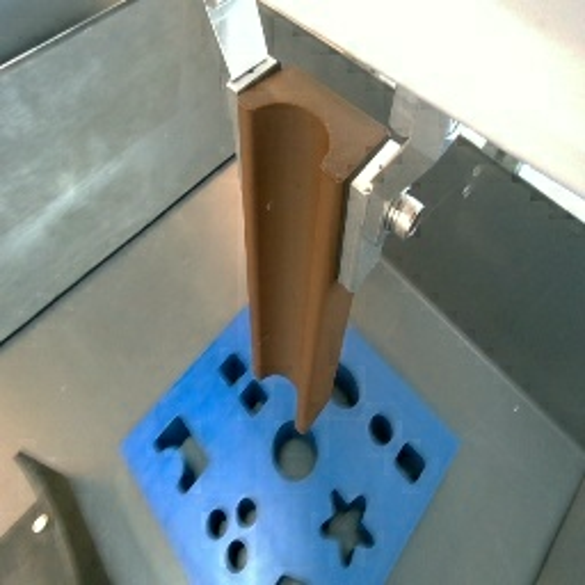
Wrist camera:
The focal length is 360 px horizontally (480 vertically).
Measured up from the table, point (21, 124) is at 11.3 cm.
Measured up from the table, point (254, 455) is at 5.0 cm.
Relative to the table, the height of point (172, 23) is 11.6 cm.
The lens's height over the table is 39.1 cm.
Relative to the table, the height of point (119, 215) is 2.3 cm.
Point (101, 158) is 6.5 cm above the table.
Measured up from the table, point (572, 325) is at 9.1 cm.
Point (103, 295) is 0.0 cm above the table.
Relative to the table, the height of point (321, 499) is 5.0 cm.
